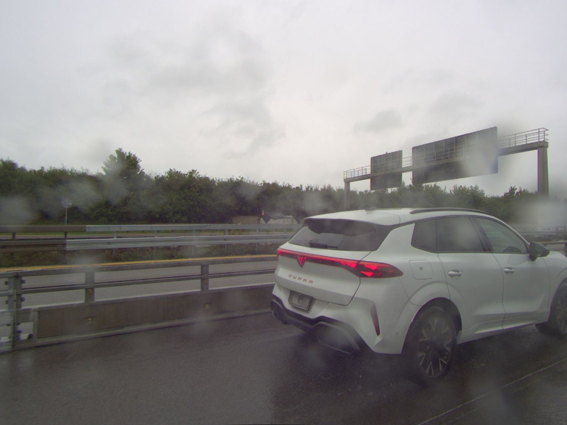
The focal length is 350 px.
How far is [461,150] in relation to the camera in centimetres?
3579

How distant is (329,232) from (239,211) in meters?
41.0

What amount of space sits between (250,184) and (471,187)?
47.6 m

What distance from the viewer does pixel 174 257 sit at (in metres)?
12.1

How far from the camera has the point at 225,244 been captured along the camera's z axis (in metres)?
13.4

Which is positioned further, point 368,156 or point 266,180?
point 266,180

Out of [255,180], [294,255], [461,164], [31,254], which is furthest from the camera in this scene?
[255,180]

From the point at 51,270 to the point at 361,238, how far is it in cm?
909

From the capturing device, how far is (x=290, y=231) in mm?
2972

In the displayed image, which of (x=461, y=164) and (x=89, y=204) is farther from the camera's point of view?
(x=461, y=164)

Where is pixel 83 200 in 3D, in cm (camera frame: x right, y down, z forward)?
(-1903, -106, 3251)

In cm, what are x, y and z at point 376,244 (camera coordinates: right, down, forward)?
(77, 26, 294)

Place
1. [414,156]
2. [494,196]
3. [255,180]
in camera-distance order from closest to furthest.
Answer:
[414,156]
[255,180]
[494,196]

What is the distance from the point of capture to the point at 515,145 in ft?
101

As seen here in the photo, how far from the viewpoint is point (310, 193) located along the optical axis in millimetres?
48645

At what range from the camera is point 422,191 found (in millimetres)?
59203

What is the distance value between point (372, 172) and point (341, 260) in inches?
1702

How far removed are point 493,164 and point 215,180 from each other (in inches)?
1199

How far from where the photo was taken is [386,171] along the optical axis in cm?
4309

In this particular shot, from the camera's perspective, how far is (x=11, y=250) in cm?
952

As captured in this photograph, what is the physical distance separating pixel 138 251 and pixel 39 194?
25395 millimetres

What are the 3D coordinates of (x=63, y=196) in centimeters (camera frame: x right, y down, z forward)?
(-2041, -145, 3159)

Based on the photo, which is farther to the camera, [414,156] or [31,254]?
[414,156]
